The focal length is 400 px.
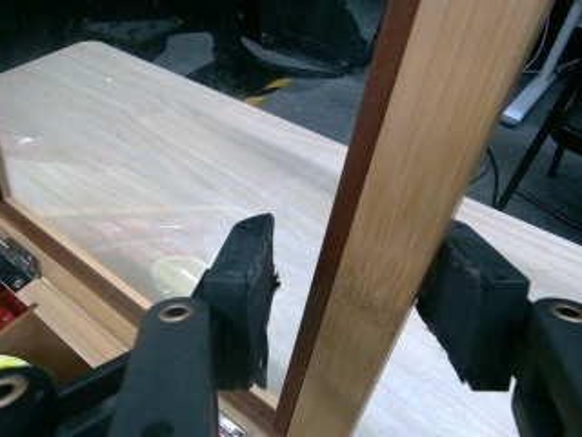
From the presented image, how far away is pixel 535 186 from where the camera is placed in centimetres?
121.1

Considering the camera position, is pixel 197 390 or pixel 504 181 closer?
pixel 197 390

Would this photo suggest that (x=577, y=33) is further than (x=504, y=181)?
Yes

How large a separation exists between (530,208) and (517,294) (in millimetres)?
1274

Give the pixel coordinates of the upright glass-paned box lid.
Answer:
[410,153]

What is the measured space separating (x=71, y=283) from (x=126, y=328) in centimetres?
4.0

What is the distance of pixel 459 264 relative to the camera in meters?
0.08

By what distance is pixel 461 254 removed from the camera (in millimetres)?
77

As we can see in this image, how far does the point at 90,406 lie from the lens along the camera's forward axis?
0.207ft

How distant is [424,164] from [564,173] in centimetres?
148.1

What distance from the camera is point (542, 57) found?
1.57 metres

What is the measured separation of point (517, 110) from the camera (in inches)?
56.62

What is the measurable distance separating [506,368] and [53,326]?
0.18 meters

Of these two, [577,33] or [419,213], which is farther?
[577,33]

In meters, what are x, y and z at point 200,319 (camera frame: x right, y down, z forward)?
(-0.015, 0.017, 0.067)

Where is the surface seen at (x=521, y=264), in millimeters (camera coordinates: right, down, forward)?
(170, 34, 281)

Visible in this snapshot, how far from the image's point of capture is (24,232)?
20.2 centimetres

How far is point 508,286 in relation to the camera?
0.07 metres
